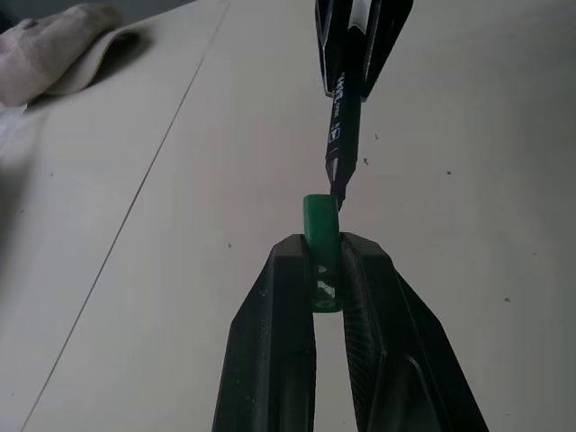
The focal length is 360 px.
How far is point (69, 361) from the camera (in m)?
0.187
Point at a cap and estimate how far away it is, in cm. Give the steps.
Pixel: (320, 236)
Opposite edges: (319, 195), (325, 312)
Apparent span = √((325 − 319)² + (312 − 195)²) = 117 px
Real span ≈ 3.2 cm
Distance from the camera = focal length × real span ÷ apparent span = 360 × 3.2 ÷ 117 = 9.8 cm
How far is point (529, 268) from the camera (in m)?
0.145
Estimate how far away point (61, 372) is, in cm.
18.5
